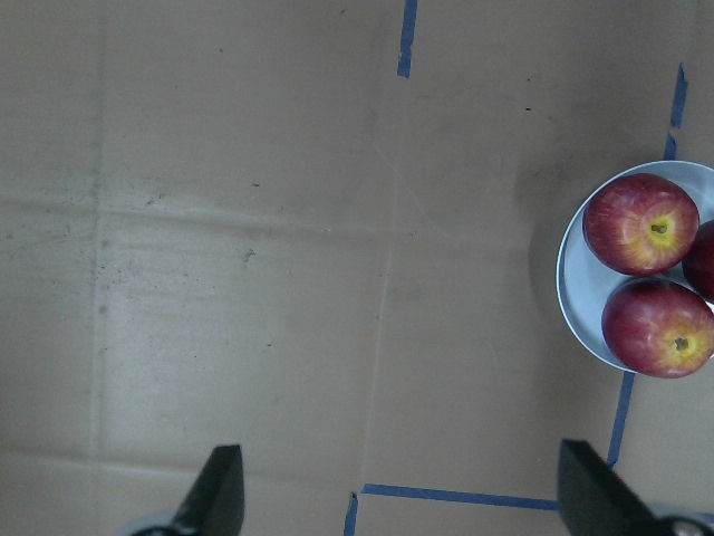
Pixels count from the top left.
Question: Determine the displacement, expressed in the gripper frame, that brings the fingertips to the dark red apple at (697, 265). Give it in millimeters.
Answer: right by 265 millimeters, then up by 36 millimeters, then forward by 265 millimeters

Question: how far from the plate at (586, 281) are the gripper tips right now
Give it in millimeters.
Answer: 352 millimeters

